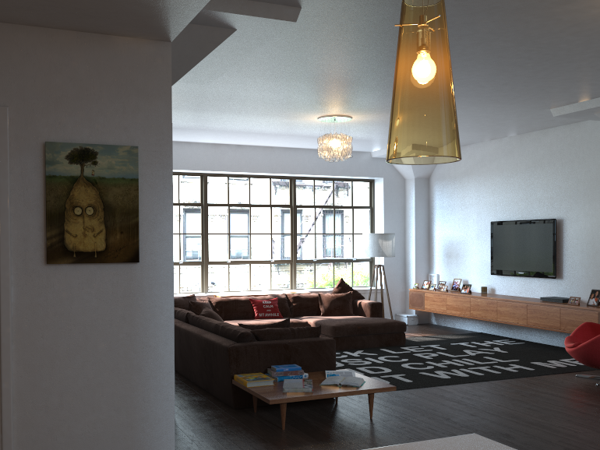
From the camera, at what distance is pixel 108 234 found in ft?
11.5

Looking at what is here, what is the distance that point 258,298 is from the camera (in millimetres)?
10080

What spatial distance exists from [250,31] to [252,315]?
5.72 metres

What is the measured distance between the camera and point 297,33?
519 cm

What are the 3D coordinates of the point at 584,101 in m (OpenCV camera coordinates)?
(3.16, -1.37, 7.76)

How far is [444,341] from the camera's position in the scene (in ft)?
32.3

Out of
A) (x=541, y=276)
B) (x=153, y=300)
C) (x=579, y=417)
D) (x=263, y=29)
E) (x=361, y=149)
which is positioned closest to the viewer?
(x=153, y=300)

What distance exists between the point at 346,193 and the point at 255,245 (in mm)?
1961

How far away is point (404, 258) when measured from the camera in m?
12.3

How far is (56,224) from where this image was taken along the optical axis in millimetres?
3399

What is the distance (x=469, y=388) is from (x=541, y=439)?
1.77 m

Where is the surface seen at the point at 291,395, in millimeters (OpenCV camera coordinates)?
(-63, 1300, 5223)

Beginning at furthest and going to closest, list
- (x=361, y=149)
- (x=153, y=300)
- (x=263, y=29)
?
(x=361, y=149), (x=263, y=29), (x=153, y=300)

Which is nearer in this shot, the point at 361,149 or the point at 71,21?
the point at 71,21

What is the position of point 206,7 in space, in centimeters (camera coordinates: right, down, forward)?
(-59, -136, 439)

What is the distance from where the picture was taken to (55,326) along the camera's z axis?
341 centimetres

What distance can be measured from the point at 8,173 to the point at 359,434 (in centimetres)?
314

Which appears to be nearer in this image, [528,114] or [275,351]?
[275,351]

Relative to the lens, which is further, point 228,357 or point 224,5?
point 228,357

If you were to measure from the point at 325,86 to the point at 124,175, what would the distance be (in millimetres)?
3753

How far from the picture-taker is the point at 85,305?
3.47 m

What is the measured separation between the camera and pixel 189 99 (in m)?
7.52

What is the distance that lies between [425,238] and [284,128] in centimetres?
391
